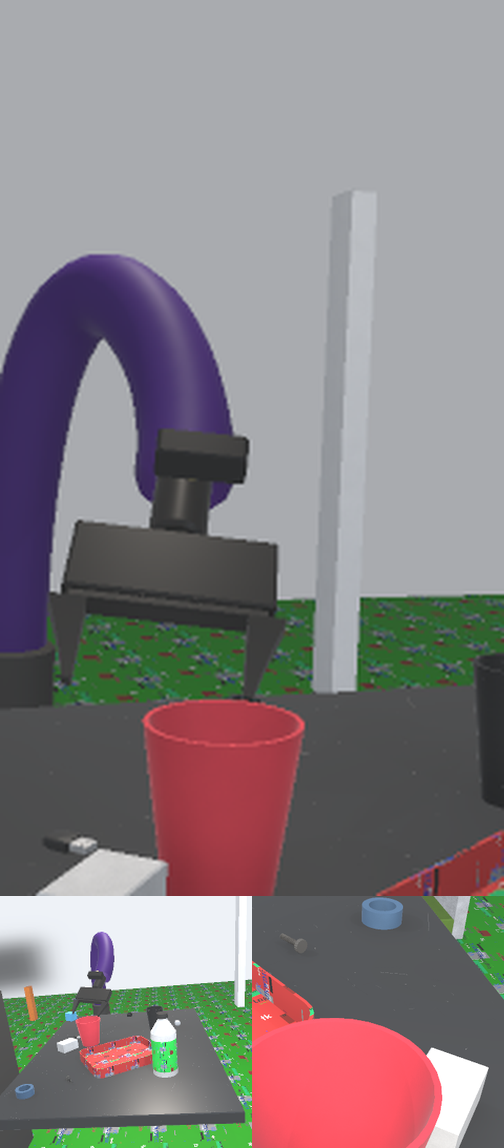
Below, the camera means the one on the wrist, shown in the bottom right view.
(1) From the camera's point of view, is the block at (454, 1104) more than 40cm away? Return JSON.
Solution: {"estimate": false}
(2) If I drew a straight line from the cup at (330, 1114) to the bolt at (297, 945), how long would it be, in centimetres? Return JSON.
Solution: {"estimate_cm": 24.8}
(3) The cup at (330, 1114) or the bolt at (297, 945), which one's closer? Return JSON.
Solution: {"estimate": "cup"}
(4) How far into the scene is the spot at pixel (433, 976), counting from the camera, in centimetres? Return JSON.
Solution: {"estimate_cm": 43.1}
